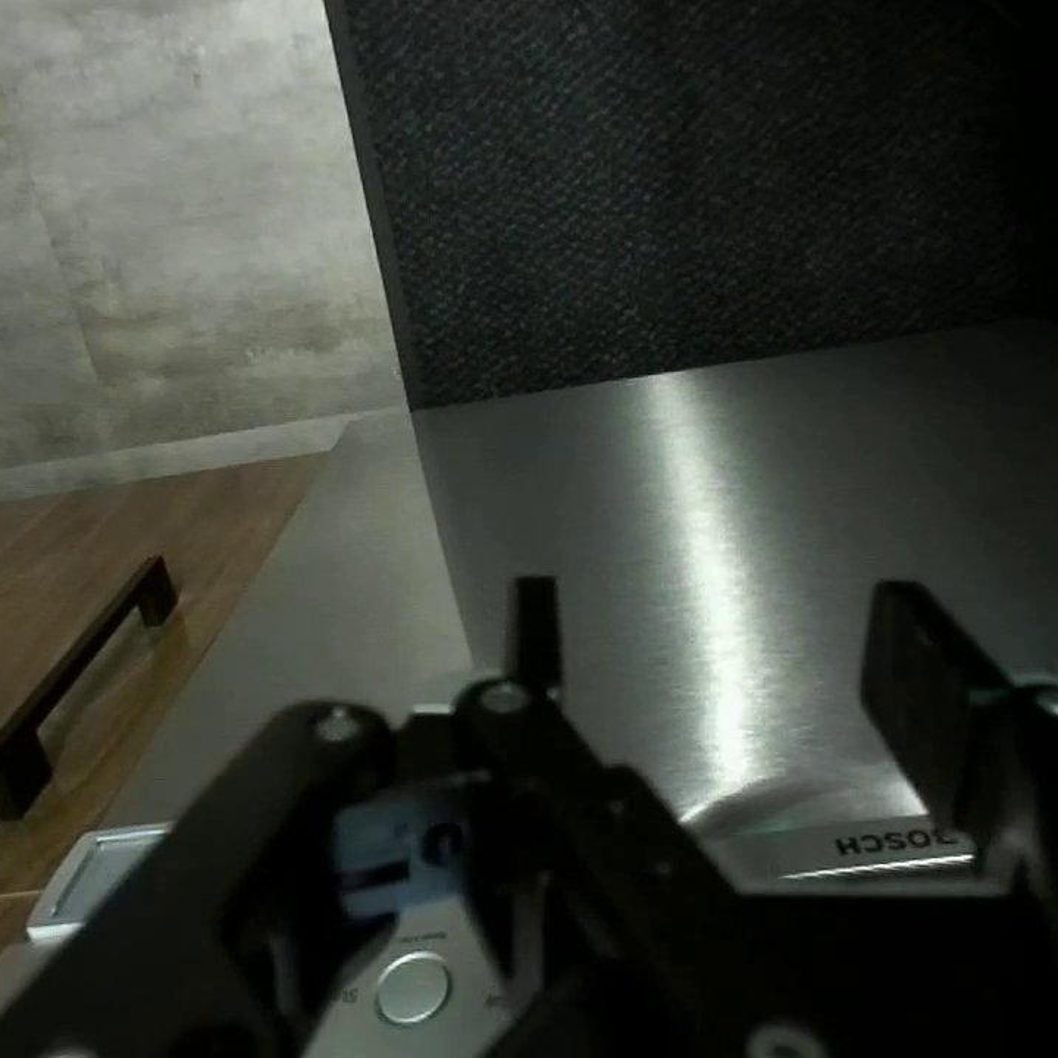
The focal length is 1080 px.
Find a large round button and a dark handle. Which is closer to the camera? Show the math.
Large round button: pixel (412, 986), depth: about 30.1 cm
Dark handle: pixel (13, 761), depth: about 47.3 cm
Comparison: 30.1 < 47.3
Closer: large round button
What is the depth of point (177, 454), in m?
1.045
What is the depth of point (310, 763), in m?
0.110
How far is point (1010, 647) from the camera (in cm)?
43.7
